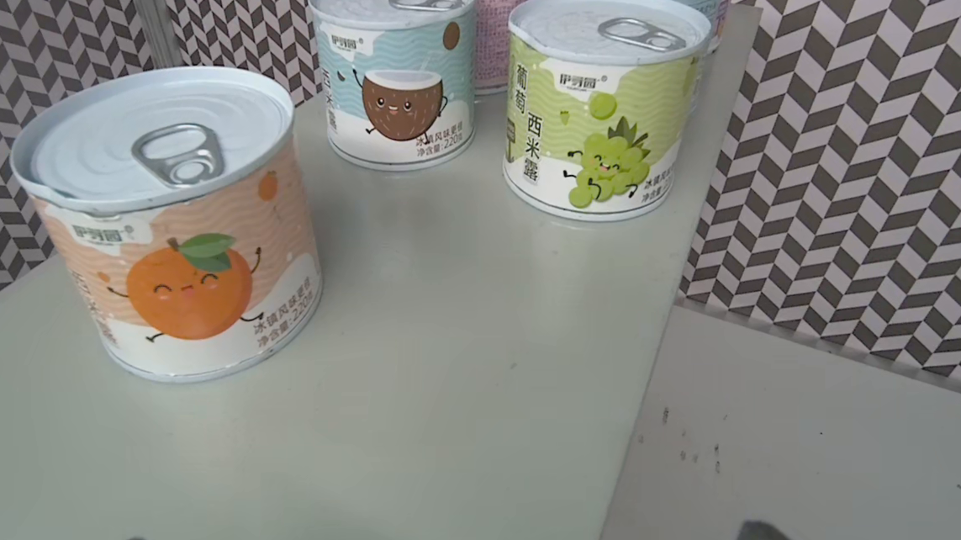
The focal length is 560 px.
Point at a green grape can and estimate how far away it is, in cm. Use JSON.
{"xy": [606, 50], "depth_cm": 19.2}
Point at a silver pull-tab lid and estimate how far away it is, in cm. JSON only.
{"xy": [192, 166], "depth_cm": 15.1}
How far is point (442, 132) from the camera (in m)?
0.255
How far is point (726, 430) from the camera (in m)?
0.511
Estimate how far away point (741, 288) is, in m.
0.635
